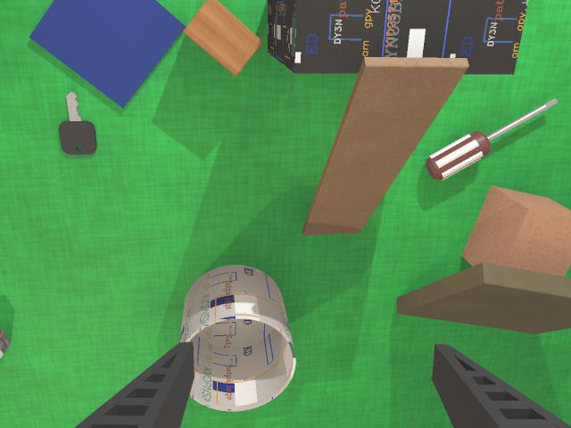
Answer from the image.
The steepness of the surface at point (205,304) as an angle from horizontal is 90 deg.
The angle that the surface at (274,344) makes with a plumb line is 0 deg.
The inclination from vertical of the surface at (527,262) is 90 deg.
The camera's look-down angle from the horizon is 66 deg.
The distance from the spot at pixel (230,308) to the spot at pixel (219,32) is 19.4 centimetres.
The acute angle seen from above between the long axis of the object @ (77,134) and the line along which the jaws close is 88 deg.
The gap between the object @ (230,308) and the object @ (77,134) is 13.6 centimetres.
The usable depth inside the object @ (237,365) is 7.6 centimetres.
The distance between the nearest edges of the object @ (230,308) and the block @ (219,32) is 16.5 centimetres.
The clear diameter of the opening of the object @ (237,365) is 8.6 centimetres.
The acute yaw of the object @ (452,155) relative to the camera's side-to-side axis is 29 deg.
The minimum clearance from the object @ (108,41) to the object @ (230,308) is 15.3 centimetres.
